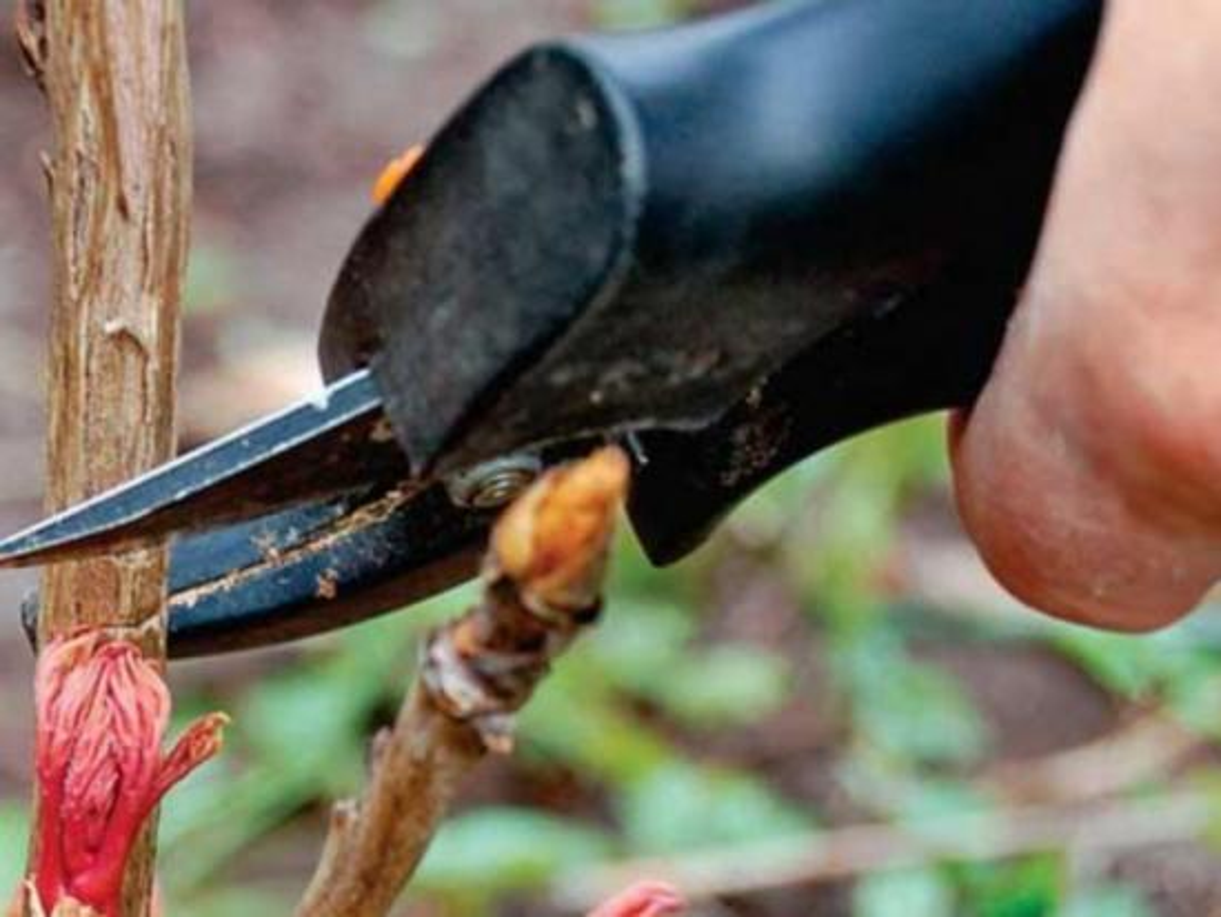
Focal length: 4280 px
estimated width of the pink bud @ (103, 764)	14 mm
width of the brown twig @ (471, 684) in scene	9 mm
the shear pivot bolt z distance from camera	409 mm
